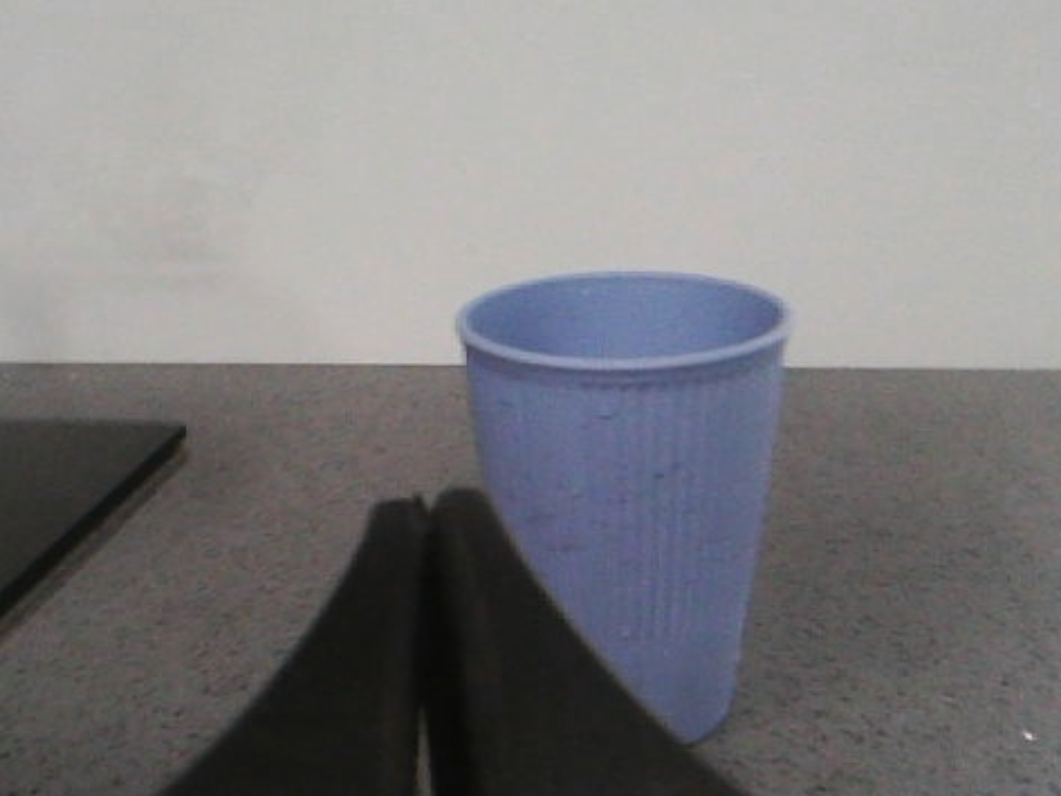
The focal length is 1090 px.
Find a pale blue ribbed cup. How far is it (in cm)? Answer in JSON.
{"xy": [626, 384], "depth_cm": 23.7}
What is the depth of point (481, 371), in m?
0.261
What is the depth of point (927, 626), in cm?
32.2
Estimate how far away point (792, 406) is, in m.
0.489
